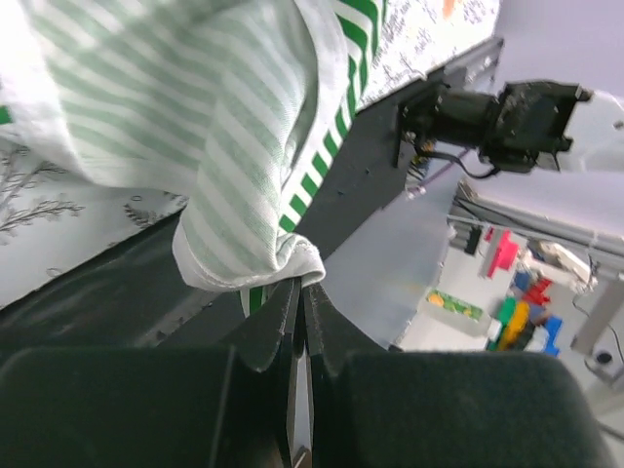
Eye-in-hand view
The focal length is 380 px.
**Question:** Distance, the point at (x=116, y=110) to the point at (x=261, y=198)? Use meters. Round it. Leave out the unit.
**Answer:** 0.06

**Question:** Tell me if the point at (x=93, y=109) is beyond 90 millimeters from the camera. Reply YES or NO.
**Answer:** YES.

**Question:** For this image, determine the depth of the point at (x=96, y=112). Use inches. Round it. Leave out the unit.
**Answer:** 5

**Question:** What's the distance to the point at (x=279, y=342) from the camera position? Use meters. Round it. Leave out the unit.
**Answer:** 0.08

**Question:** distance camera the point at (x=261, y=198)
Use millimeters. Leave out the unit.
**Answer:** 118

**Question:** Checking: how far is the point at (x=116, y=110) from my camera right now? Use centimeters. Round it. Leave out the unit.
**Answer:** 13

